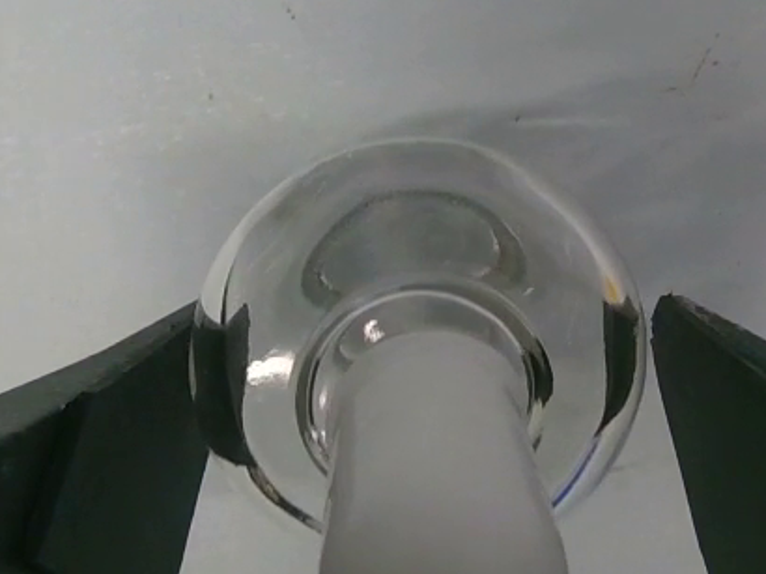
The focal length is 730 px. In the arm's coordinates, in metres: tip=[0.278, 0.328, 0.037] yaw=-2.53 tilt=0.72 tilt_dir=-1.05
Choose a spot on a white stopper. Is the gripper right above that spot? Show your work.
White stopper: pixel (443, 558)
Going straight down, the gripper lands at: (439, 310)
Offset right in the picture ≈ -0.005 m
Offset up in the picture ≈ -0.004 m
Picture right, in the arm's axes = (cos(yaw), sin(yaw)) = (cos(-2.53), sin(-2.53)) = (-0.819, -0.574)
Picture up, in the arm's axes = (-sin(yaw), cos(yaw)) = (0.574, -0.819)
Move = offset right × picture right + offset up × picture up = -0.005 × (-0.819, -0.574) + (-0.004) × (0.574, -0.819) = (0.002, 0.006) m
Target = tip + move = (0.278, 0.328) + (0.002, 0.006) = (0.280, 0.334) m
Length of the move = √(0.002² + 0.006²) = 0.006 m
Lined up (within 0.02 m)? 0.006 < 0.02, so yes
